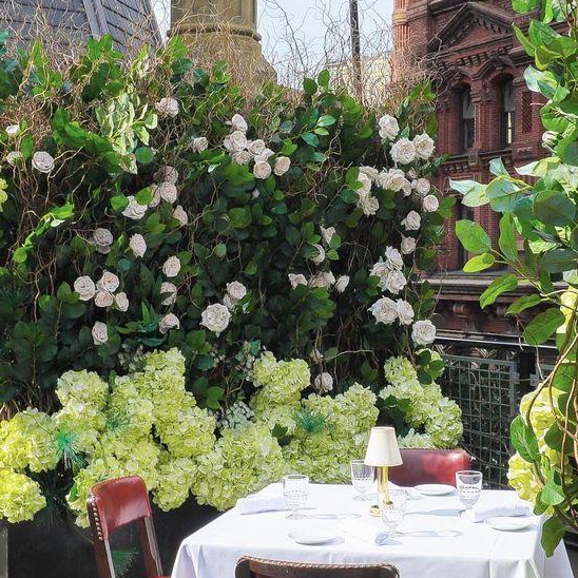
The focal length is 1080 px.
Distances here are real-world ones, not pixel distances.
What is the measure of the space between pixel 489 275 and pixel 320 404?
25.0m

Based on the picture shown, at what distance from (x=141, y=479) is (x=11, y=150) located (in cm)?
186

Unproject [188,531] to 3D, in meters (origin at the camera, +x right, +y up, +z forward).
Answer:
(-0.57, -1.37, 6.24)

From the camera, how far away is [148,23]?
20.8ft

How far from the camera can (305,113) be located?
6668 mm

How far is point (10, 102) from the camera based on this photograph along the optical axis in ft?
18.5

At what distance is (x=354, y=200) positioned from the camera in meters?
6.77

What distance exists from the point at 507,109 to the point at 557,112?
30.8 metres

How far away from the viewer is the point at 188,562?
13.4 feet

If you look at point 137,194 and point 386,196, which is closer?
point 137,194

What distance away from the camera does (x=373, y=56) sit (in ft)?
24.4

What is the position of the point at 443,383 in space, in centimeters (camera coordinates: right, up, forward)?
(119, -73, 834)

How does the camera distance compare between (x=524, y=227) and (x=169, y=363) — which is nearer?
(x=524, y=227)

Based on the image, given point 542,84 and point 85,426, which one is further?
point 85,426

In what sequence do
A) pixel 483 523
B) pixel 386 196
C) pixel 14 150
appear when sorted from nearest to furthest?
1. pixel 483 523
2. pixel 14 150
3. pixel 386 196

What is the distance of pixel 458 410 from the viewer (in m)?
7.11

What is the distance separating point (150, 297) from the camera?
6012 mm

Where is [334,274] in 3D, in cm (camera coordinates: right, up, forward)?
(30, 9, 706)

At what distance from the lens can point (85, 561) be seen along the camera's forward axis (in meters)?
5.84

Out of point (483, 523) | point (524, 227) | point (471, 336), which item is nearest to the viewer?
point (524, 227)

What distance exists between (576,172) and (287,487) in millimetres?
2454

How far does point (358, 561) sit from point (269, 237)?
9.73 feet

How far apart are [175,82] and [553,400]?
4040 millimetres
